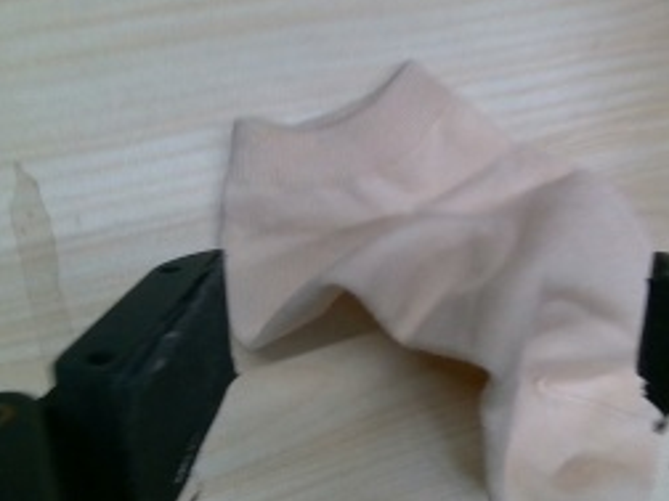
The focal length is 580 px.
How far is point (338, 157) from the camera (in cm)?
17.6
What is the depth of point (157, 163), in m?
0.17
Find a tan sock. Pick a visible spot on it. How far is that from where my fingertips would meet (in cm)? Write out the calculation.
Where the fingertips would meet: at (436, 295), depth ≈ 11.4 cm
Tan sock: at (388, 205), depth ≈ 17.5 cm
Ahead = object depth - fingertip depth = 17.5 - 11.4 = 6.1 cm
Right of the fingertips ≈ -0.9 cm
Down from the fingertips ≈ -2.3 cm
Straight-line distance = sqrt(ahead^2 + right^2 + down^2) = sqrt(6.1^2 + (-0.9)^2 + (-2.3)^2) = 6.6 cm
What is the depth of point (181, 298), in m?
0.08
